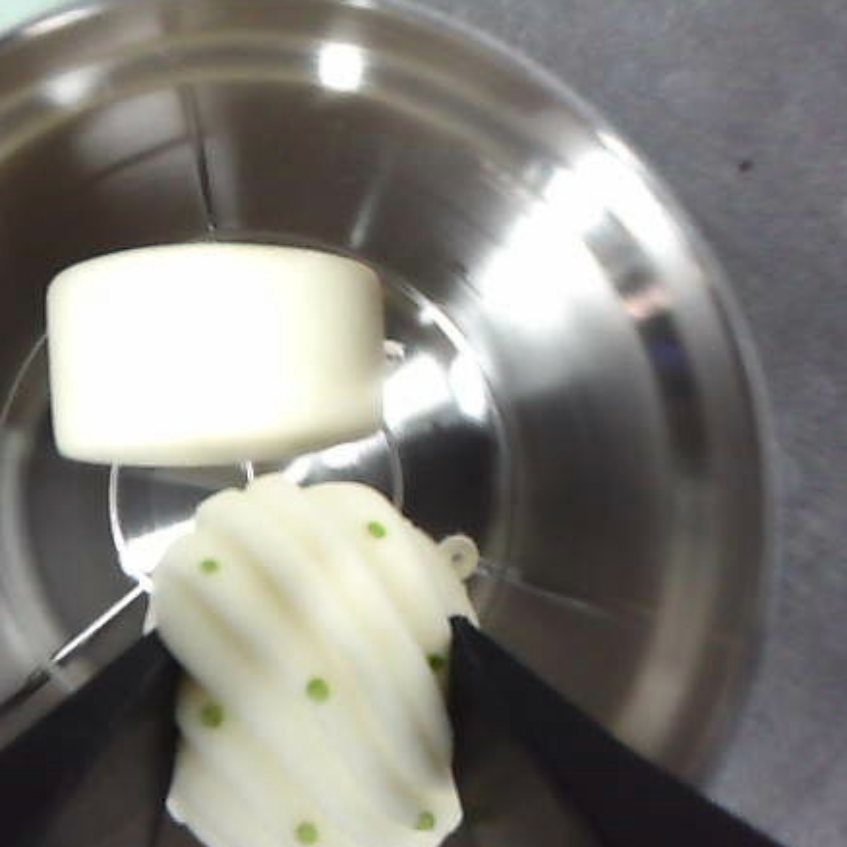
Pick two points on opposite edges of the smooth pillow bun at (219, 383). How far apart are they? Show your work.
Real size ≈ 3.5 cm
Edges: (212, 240), (223, 464)
Size in the image = √((223 - 212)² + (464 - 240)²) = 224 px
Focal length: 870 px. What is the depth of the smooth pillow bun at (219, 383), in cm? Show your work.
Distance = focal length × real size / size in the image = 870 × 3.5 / 224 = 13.6 cm
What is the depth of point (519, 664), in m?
0.105
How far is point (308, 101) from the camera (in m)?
0.148
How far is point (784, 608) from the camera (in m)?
0.275
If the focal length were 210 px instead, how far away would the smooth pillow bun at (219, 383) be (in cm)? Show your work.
Distance = focal length × real size / size in the image = 210 × 3.5 / 224 = 3.3 cm
